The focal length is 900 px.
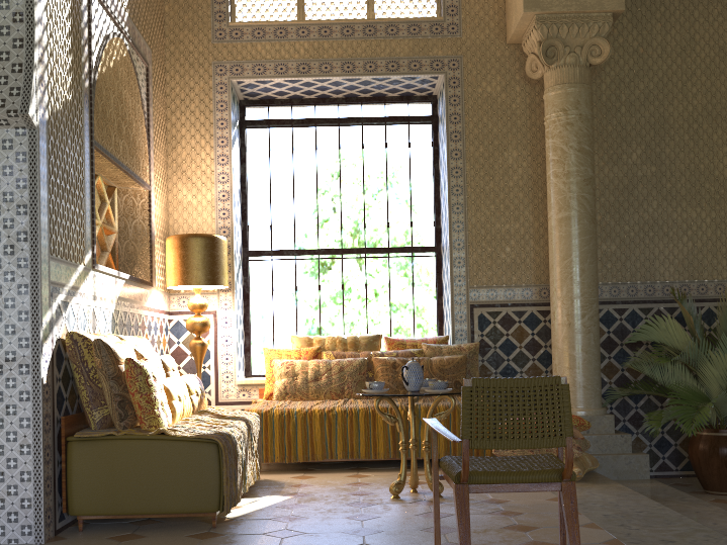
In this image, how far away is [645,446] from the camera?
11.6 metres

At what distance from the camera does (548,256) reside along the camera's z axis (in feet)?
38.6

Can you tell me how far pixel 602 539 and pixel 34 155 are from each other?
16.4ft

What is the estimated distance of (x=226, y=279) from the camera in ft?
35.5

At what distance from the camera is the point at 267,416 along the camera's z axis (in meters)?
10.2

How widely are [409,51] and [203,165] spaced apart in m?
3.08

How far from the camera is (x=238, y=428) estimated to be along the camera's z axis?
7964mm

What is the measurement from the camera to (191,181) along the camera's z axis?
1176 centimetres

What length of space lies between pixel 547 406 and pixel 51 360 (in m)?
3.88

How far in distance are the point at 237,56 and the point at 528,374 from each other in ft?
18.5

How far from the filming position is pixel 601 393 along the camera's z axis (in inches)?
427

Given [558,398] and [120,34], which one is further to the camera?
[120,34]

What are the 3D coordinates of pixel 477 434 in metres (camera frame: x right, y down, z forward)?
(0.66, 0.94, 5.17)

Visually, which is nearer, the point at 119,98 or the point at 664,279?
the point at 119,98

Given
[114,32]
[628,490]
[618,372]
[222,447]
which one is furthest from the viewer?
[618,372]

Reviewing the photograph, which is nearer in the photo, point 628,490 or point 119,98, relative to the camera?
point 628,490

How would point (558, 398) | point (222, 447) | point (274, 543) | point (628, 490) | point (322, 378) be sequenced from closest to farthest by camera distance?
point (558, 398), point (274, 543), point (222, 447), point (628, 490), point (322, 378)

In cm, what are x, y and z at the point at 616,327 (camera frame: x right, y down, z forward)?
(329, 72, 1170)

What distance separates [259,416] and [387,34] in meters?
5.40

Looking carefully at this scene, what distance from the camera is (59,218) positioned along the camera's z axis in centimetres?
724

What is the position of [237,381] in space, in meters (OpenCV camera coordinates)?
(-1.64, 1.41, 11.49)

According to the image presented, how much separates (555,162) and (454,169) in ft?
4.59

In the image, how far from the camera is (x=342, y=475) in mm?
9774
